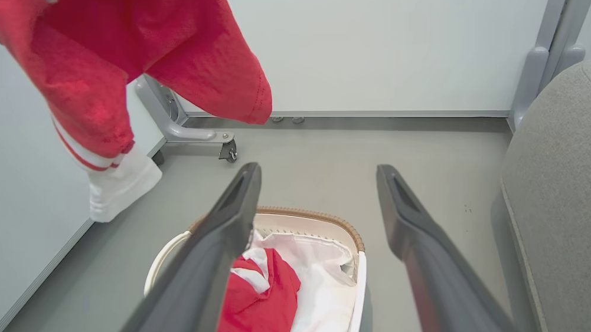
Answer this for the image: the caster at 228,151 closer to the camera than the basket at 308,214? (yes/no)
No.
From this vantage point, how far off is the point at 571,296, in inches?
10.8 inches.
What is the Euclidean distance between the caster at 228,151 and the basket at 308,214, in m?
0.413 metres.
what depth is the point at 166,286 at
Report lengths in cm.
6.5 centimetres.
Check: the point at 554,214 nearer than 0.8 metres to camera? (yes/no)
Yes.
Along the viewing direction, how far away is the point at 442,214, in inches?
22.9 inches.
